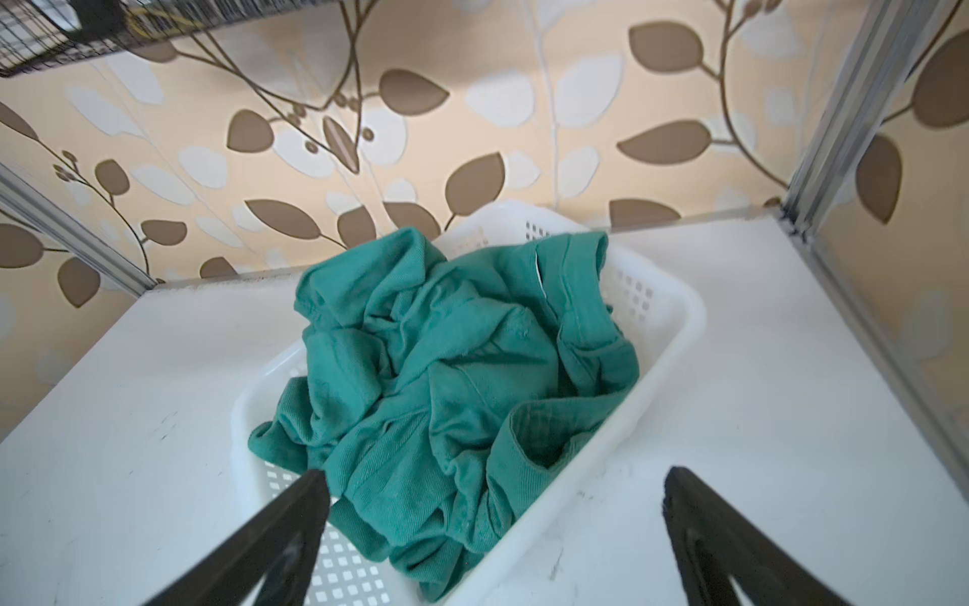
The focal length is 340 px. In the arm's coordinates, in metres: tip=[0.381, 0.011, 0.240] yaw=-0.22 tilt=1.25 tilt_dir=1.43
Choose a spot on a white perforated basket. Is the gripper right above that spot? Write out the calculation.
White perforated basket: at (657, 308)
Where the gripper would land: (554, 587)
Offset right in the image ~ 0.115 m
Offset up in the image ~ 0.162 m
Image right, in the arm's axes = (cos(yaw), sin(yaw)) = (cos(-0.22), sin(-0.22)) = (0.976, -0.218)
Image up, in the arm's axes = (-sin(yaw), cos(yaw)) = (0.218, 0.976)
Move = offset right * image right + offset up * image up = 0.115 * (0.976, -0.218) + 0.162 * (0.218, 0.976) = (0.148, 0.133) m
New position = tip + move = (0.381, 0.011) + (0.148, 0.133) = (0.529, 0.144) m
Length of the move = sqrt(0.148**2 + 0.133**2) = 0.199 m
Lined up (within 0.02 m)? 0.199 >= 0.02, so no
